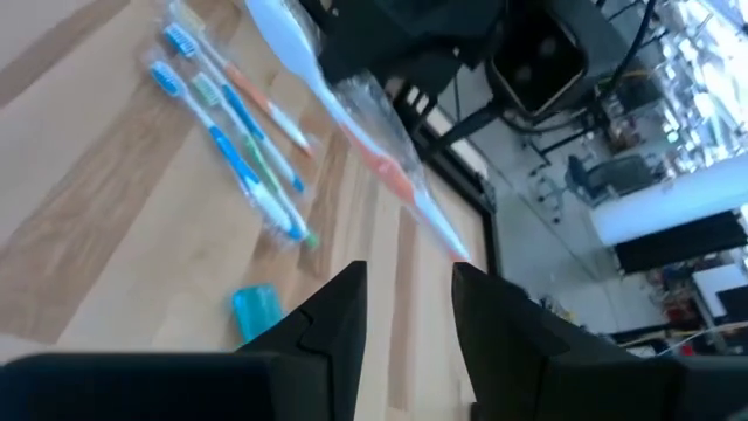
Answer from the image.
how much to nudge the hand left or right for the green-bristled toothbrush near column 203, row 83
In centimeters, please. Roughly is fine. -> 16 left
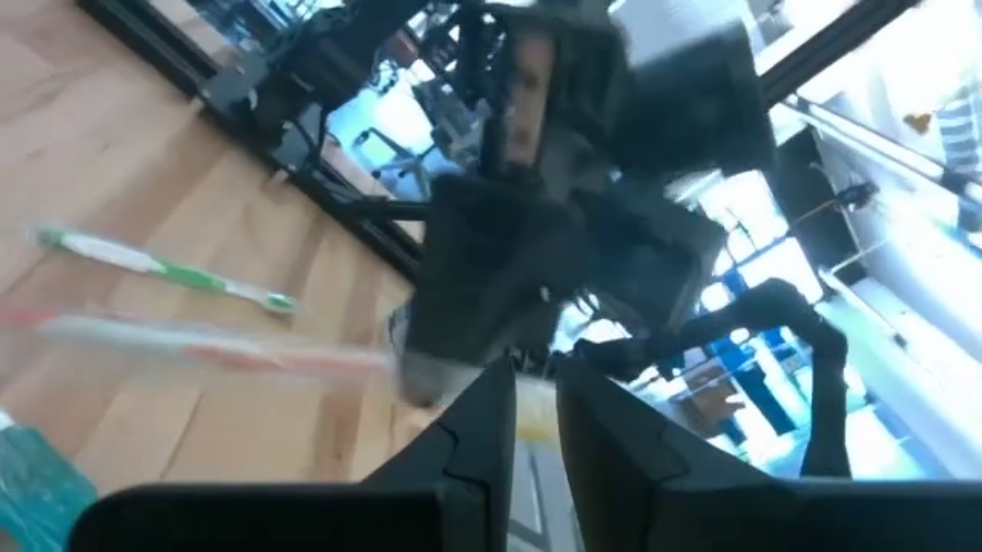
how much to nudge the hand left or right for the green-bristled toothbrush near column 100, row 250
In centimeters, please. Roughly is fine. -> 28 left
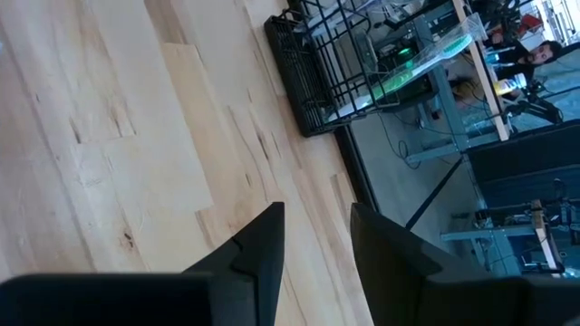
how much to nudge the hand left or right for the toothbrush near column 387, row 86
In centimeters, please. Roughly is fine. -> 10 right
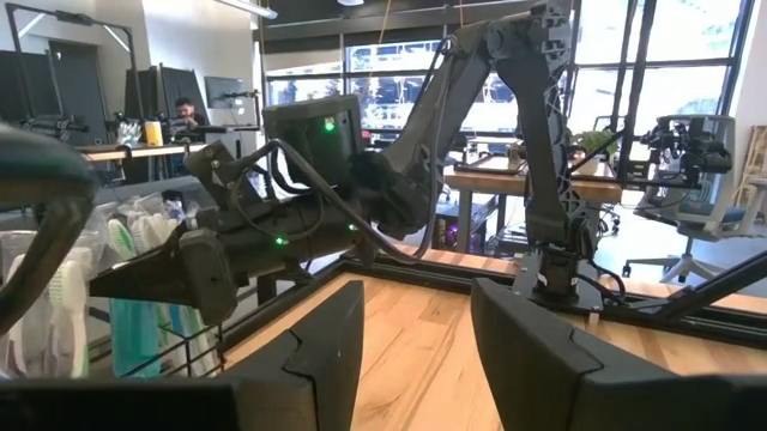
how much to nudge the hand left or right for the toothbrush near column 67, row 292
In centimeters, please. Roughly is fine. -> 22 left
